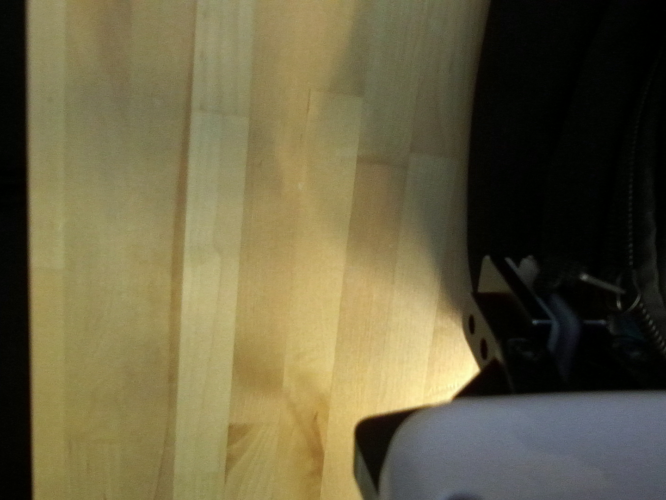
Operator: Let me know the depth of the spot at (477, 400).
Robot: The depth is 81 mm.
Operator: How far is the spot at (545, 292) away from the spot at (245, 451)?
Robot: Straight line: 210 mm.
Operator: checking depth order, the spot at (545, 292) or the spot at (582, 406) nearer the camera?
Robot: The spot at (582, 406) is closest.
Operator: What's the distance from my viewpoint to the spot at (264, 254)?
Robot: Approximately 262 mm.
Operator: What's the range from the camera to the spot at (245, 451)?
Robot: I'd estimate 280 mm.
Operator: What's the z-distance of the spot at (186, 193) from the camera?
Robot: 248 mm or so.
